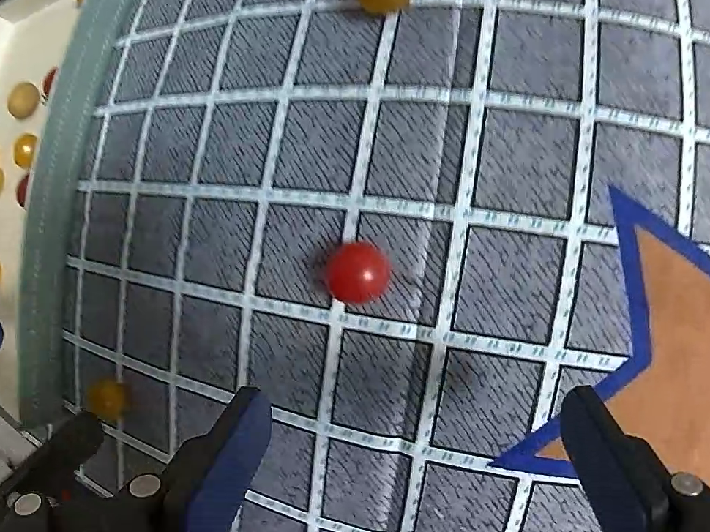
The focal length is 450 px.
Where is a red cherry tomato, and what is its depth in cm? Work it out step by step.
Position in the image: (358, 273)
Opposite edges: (325, 273), (390, 273)
Size in the image = 390 - 325 = 65 px
Real size ~ 2.2 cm
Depth = focal length * real size / size in the image = 450 * 2.2 / 65 = 15.2 cm
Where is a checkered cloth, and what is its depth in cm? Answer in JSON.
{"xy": [675, 35], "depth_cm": 13.4}
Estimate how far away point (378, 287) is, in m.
0.147
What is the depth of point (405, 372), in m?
0.157
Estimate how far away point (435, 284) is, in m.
0.154
